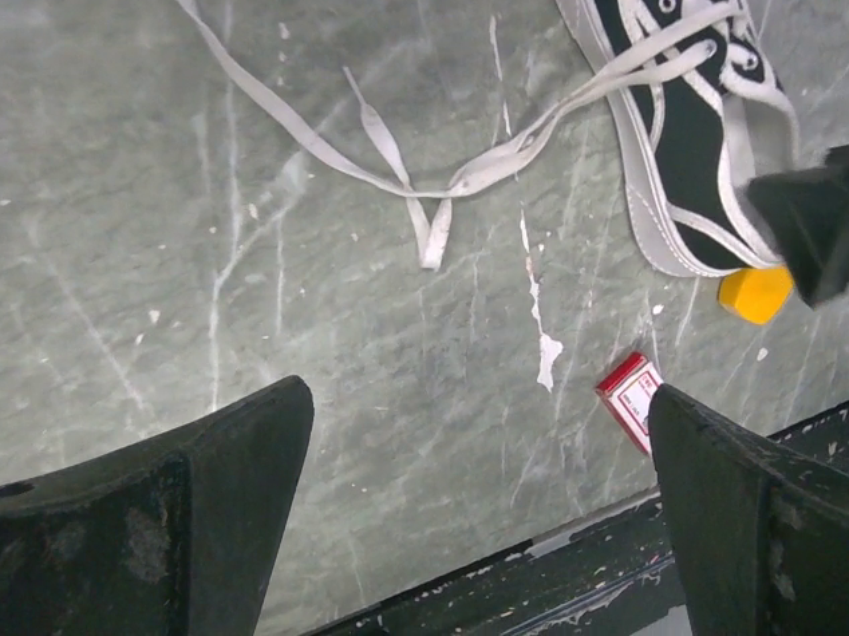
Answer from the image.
Q1. Nudging the shoe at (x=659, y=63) sideways with fingers on its left side in the camera's view: away from the gripper or toward the gripper?
A1. away from the gripper

Q2. When the black-and-white sneaker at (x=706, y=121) is dragged toward the photo's centre, which side of it leads, right or left?
A2. left

Q3. From the wrist camera's view, if the gripper slides left, is it moving away from or toward the black-and-white sneaker?
A3. away from

